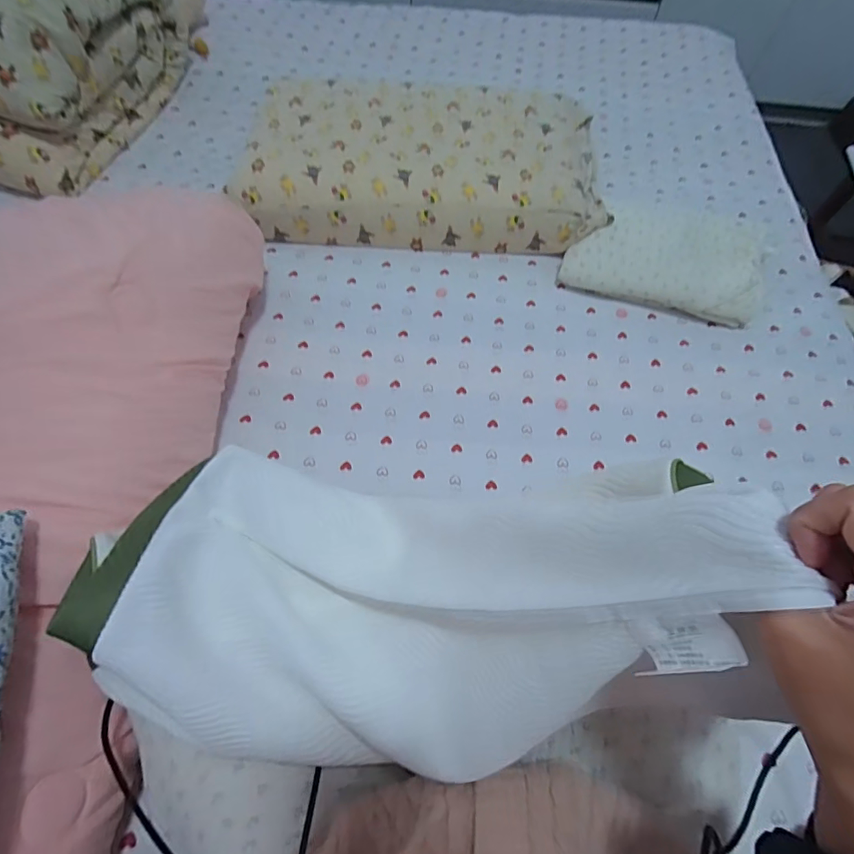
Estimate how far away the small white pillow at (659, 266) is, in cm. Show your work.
Opposite edges: (567, 250), (763, 297)
Actual size ~ 33.4 cm
Size in the image = sqrt((763 - 567)**2 + (297 - 250)**2) = 202 px
Focal length ~ 480 px
Depth = focal length * actual size / size in the image = 480 * 33.4 / 202 = 79.4 cm
